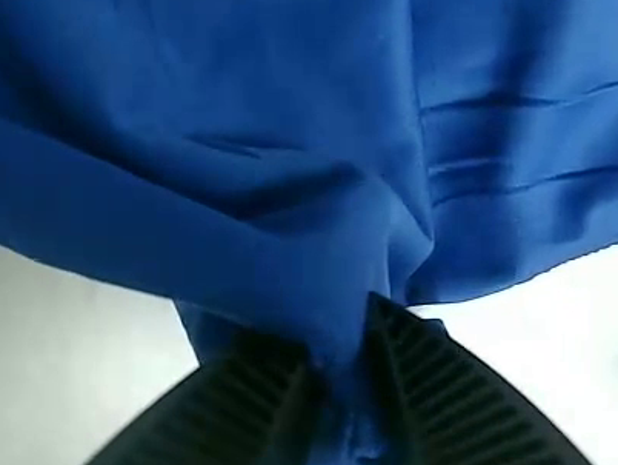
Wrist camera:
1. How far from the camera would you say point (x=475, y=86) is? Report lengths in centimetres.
About 18.1 centimetres from the camera.
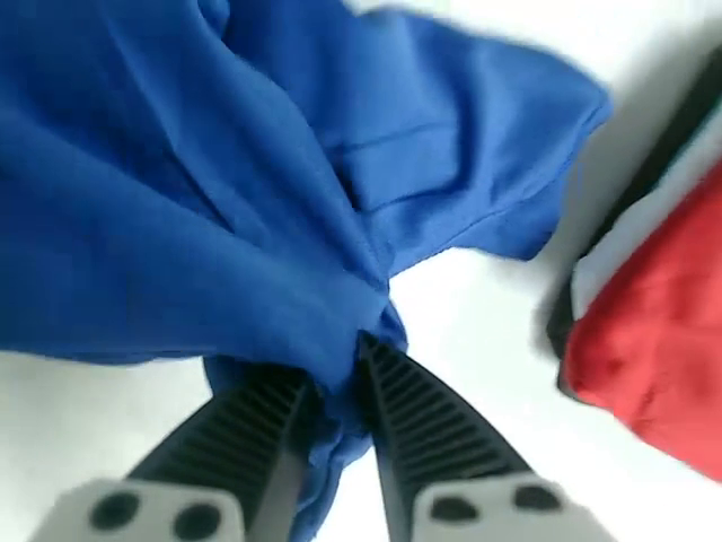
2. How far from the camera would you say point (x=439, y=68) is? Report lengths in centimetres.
About 17.6 centimetres from the camera.
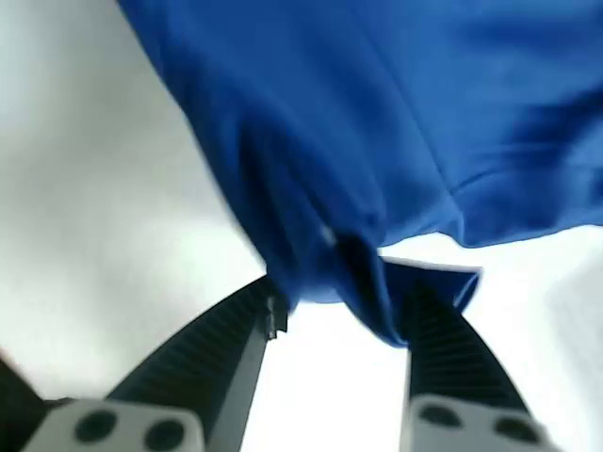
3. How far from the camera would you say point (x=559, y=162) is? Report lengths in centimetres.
About 18.8 centimetres from the camera.
